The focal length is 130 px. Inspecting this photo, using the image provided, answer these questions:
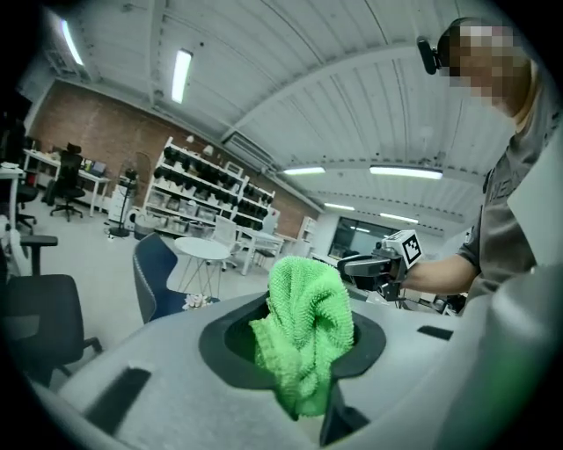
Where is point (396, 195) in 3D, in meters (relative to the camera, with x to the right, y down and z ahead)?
(2.988, -0.814, 3.025)

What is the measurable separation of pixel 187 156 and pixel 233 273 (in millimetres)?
2609

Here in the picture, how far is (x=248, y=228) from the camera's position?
351.9 cm

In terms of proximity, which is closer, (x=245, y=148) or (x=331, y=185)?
(x=245, y=148)

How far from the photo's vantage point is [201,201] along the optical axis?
2.699 metres

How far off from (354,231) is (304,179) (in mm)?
3093

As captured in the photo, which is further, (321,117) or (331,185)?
(331,185)

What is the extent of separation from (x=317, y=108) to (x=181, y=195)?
10.182 ft

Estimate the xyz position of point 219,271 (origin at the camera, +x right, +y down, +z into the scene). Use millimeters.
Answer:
(-1168, 795, 2081)

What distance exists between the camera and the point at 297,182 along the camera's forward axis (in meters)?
5.068

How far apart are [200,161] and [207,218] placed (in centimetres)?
131.9

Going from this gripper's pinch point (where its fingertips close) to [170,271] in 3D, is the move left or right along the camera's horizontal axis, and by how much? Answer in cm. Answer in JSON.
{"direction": "left", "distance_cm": 74.5}

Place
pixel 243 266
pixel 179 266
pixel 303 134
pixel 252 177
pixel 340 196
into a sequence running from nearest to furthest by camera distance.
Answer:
pixel 179 266
pixel 303 134
pixel 243 266
pixel 252 177
pixel 340 196

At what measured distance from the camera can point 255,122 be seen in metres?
2.318

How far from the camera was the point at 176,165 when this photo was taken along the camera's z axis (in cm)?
216.7

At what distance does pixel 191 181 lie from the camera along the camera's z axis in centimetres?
247.0

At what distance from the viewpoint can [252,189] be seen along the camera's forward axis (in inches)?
137.98

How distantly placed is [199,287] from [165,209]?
1.929 meters

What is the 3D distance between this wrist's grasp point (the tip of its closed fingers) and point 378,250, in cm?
28.5

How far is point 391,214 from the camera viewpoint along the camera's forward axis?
11.696 feet

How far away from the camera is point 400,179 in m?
2.351

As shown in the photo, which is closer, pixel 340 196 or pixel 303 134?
pixel 303 134

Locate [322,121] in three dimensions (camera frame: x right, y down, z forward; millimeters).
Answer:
(578, -1717, 1846)

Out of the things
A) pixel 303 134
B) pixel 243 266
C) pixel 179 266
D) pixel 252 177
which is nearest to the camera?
pixel 179 266

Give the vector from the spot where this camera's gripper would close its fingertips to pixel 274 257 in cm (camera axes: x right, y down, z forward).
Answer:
(-27.5, 63.3, 268.1)

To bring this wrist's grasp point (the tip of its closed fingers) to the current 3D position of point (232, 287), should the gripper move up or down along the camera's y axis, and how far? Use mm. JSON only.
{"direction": "down", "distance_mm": 874}

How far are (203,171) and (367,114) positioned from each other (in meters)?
3.260
